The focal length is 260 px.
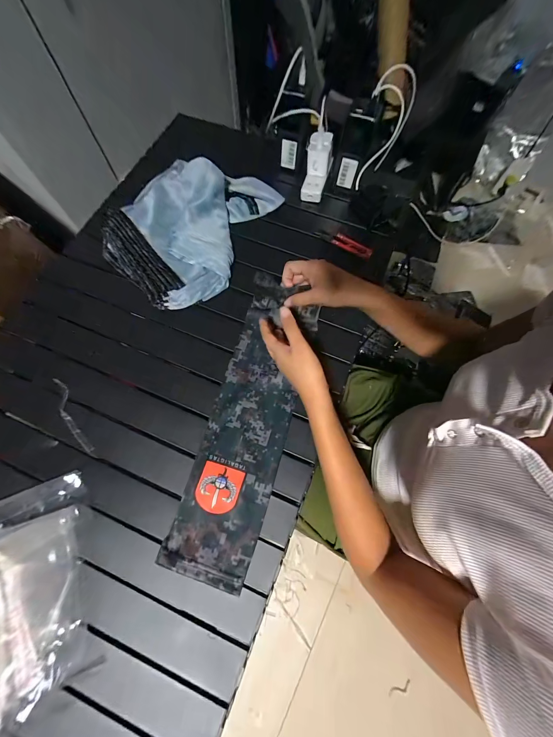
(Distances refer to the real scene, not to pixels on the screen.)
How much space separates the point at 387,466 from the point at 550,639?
23.6 cm

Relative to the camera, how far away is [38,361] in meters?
0.437

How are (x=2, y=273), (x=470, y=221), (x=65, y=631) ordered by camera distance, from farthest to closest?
1. (x=470, y=221)
2. (x=2, y=273)
3. (x=65, y=631)

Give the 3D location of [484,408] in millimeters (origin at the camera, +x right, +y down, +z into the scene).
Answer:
(180, 36, 231)

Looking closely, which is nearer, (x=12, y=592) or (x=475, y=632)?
(x=475, y=632)

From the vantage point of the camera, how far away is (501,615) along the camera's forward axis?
0.509ft

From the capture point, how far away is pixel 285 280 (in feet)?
1.321

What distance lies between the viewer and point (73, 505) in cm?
35.3

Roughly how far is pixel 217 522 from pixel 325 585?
55.3cm

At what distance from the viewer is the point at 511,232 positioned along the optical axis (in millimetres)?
1077

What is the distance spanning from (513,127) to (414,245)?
53.7cm

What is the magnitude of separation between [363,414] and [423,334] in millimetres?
167

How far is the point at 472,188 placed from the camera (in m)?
1.160

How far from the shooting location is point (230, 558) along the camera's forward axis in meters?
0.332

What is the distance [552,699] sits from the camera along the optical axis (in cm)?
12.5

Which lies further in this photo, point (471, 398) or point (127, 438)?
point (127, 438)

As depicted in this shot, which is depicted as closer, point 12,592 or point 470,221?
point 12,592

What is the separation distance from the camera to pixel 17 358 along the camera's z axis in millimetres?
436

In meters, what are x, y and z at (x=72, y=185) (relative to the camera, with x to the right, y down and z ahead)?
(-0.517, -0.459, 0.676)

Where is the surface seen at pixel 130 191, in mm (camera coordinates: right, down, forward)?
(-312, -372, 568)

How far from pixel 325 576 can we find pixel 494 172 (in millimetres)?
1612

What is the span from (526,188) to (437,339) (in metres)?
1.306

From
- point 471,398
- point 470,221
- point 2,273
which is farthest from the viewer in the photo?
point 470,221
